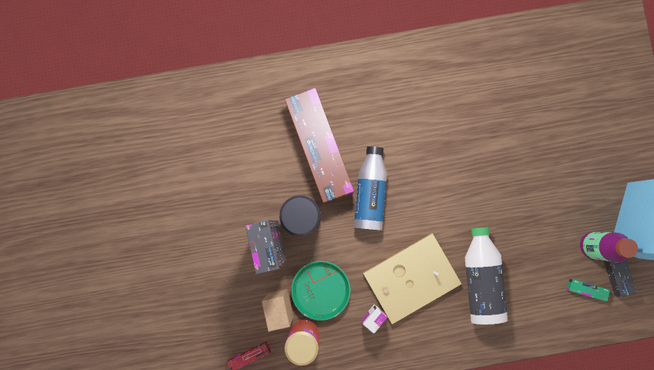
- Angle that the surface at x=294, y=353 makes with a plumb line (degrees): 90 deg
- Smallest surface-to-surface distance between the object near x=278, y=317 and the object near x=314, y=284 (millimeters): 6 mm
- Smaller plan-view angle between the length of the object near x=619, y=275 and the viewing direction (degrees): 16 deg
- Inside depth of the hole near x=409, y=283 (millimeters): 7 mm
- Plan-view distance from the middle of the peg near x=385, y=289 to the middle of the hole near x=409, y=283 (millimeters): 44 mm
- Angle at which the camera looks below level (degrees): 87 deg
